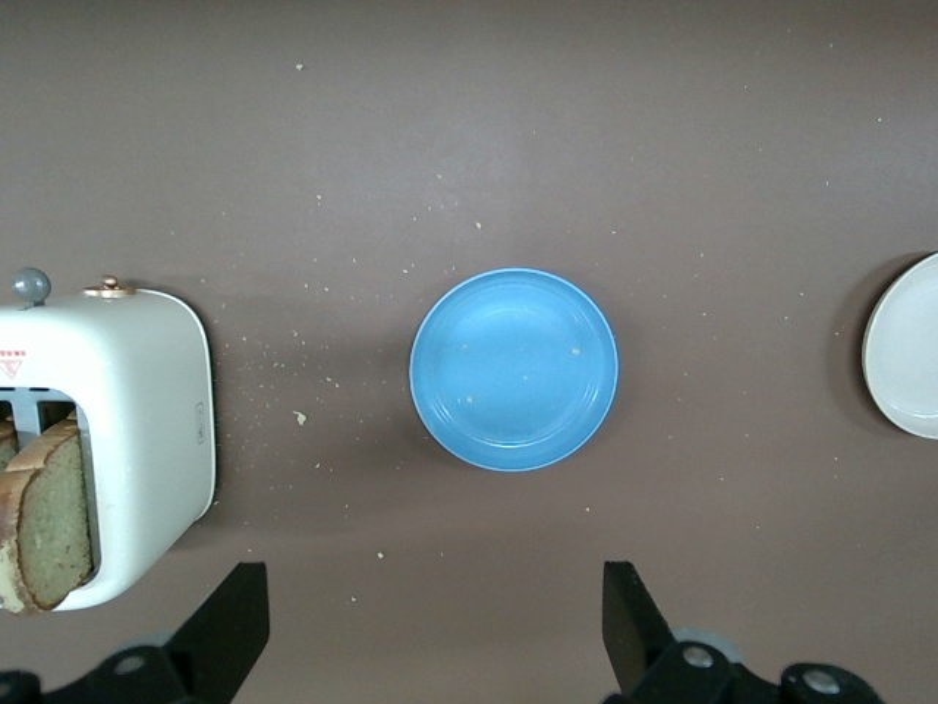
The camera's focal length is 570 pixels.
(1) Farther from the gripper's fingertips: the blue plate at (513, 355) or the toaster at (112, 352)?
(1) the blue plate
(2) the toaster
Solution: 1
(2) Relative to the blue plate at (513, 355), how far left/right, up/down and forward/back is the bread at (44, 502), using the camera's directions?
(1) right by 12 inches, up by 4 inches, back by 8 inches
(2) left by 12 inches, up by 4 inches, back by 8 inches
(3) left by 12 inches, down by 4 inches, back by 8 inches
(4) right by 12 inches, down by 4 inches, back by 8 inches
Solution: 3
